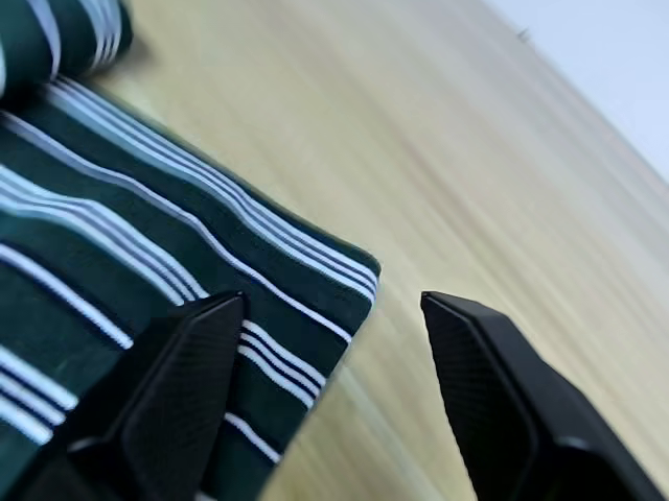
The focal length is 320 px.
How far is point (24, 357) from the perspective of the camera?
72mm

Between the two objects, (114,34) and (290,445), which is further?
(114,34)

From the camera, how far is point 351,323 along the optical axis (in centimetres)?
11.6

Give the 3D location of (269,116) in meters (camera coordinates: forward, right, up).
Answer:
(0.153, -0.032, 0.075)

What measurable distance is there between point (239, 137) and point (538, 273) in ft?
0.597

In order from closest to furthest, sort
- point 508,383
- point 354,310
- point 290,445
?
point 508,383 → point 290,445 → point 354,310

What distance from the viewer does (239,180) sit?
0.125 meters

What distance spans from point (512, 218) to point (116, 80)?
22.5cm

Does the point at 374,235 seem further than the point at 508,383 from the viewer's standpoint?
Yes

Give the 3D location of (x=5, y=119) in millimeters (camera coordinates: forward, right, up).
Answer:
(97, -104, 48)

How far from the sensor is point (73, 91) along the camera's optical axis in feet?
0.368

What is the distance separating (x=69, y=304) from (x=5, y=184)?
0.043 metres

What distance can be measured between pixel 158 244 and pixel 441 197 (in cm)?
15.1

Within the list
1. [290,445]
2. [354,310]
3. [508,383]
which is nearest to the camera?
[508,383]

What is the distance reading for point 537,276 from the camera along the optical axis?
190 mm

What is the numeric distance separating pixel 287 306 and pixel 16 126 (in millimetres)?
103

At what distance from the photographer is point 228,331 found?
0.289 feet

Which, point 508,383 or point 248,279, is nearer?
point 508,383

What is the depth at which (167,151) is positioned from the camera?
11.7cm

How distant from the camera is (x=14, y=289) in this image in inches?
3.03

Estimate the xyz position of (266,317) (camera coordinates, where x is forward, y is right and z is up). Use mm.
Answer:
(103, -23, -15)

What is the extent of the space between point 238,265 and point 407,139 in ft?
0.481

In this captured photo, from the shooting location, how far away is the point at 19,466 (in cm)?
6.2
